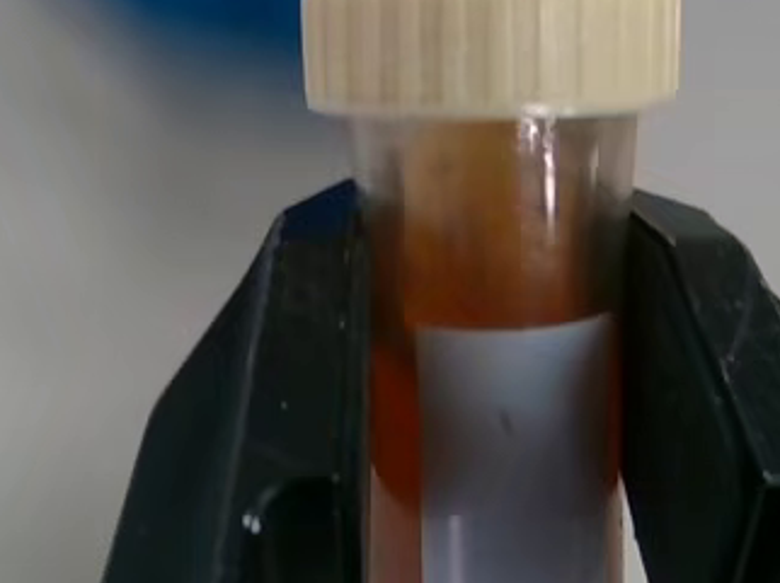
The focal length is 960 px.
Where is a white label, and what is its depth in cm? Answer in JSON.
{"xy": [514, 402], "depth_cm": 8.1}
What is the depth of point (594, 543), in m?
0.085
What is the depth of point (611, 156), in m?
0.083
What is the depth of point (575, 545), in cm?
8.4
